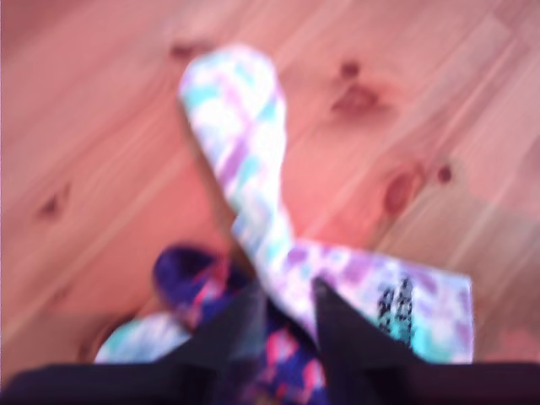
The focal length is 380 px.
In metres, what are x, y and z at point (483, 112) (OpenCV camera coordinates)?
(0.165, -0.075, 0.305)

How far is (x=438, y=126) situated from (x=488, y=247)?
0.099m

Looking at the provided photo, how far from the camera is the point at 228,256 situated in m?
0.258

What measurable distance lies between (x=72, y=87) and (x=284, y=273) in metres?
0.197

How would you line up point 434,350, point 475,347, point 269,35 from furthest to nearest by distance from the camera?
point 269,35 > point 475,347 > point 434,350

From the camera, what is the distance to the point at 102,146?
0.864 feet

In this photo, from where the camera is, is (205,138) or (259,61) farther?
(259,61)

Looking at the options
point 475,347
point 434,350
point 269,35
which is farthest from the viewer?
point 269,35

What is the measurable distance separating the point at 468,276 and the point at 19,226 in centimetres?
30.7

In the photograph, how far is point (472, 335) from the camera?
25.2 cm

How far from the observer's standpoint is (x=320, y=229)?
0.270 m

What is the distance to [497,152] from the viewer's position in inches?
11.77

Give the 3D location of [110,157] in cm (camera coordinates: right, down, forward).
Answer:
(-11.3, -3.4, 26.2)

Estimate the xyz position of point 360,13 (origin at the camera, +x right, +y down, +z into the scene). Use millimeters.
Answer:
(69, -157, 310)

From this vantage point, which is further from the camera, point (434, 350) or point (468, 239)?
point (468, 239)

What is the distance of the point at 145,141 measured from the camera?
0.267 metres

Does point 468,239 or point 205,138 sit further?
point 468,239

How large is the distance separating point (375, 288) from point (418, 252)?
0.174ft

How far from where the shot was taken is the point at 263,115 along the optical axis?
26.2 cm

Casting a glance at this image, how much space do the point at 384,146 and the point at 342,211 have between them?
0.201 feet

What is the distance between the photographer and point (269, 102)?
27.1 cm

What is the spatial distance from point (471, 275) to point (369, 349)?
228mm

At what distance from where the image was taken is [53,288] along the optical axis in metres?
0.241
